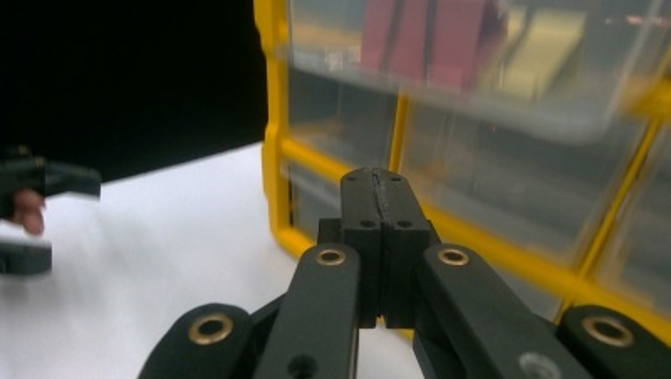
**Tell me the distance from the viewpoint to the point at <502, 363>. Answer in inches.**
2.0

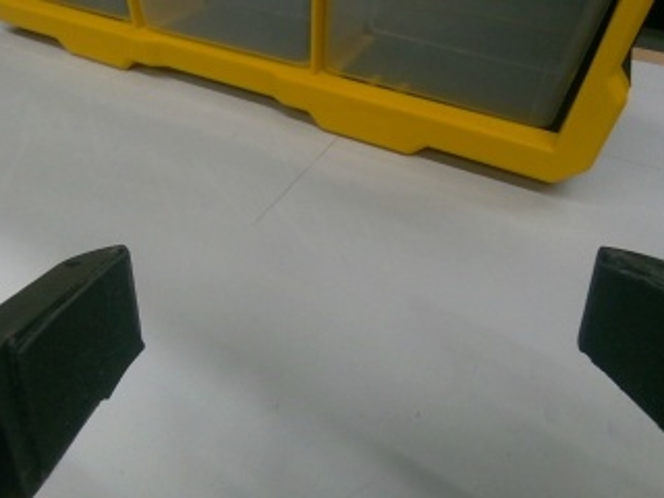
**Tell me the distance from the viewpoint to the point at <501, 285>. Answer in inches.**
6.9

